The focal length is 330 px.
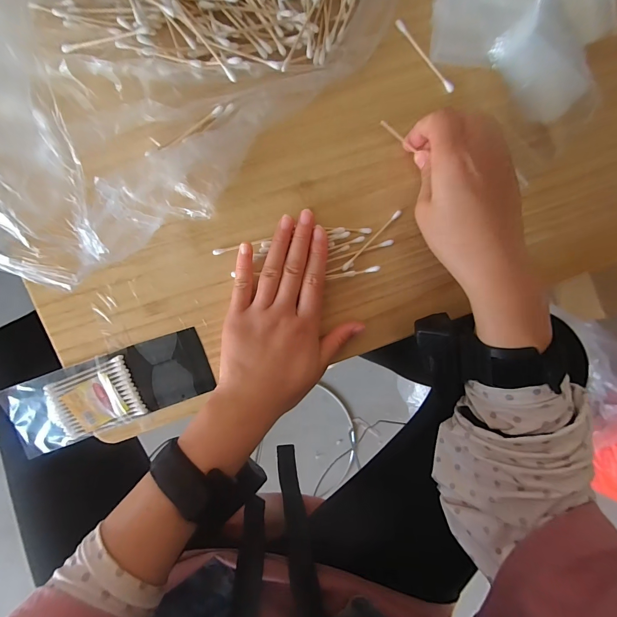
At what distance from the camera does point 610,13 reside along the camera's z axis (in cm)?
26.5

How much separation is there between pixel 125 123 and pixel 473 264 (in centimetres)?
28.0

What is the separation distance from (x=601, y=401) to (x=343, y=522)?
29.16 inches

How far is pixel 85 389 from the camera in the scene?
291mm

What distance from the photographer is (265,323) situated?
273 mm

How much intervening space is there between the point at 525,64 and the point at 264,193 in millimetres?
225

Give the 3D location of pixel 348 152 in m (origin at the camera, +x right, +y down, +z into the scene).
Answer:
(0.034, -0.132, 0.283)

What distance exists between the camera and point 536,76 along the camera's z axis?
0.26m

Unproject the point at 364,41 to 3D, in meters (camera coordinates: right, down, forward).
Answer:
(0.045, -0.215, 0.270)

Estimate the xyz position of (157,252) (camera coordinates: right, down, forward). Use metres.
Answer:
(-0.130, -0.048, 0.288)

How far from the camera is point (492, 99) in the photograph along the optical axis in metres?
0.28

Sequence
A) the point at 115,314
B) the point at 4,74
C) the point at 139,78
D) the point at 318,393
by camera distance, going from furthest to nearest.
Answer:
the point at 318,393 > the point at 115,314 > the point at 139,78 > the point at 4,74

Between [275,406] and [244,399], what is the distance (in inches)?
0.98

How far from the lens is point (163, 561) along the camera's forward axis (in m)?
0.22

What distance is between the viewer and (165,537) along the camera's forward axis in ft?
0.72

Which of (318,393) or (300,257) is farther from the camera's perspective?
(318,393)

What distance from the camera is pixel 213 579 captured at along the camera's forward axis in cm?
31.9

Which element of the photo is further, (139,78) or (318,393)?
(318,393)

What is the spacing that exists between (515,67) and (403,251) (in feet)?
0.53

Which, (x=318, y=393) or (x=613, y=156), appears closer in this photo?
(x=613, y=156)

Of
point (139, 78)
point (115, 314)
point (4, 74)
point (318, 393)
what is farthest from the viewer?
point (318, 393)

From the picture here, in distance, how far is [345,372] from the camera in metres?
0.87

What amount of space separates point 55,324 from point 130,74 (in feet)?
0.70
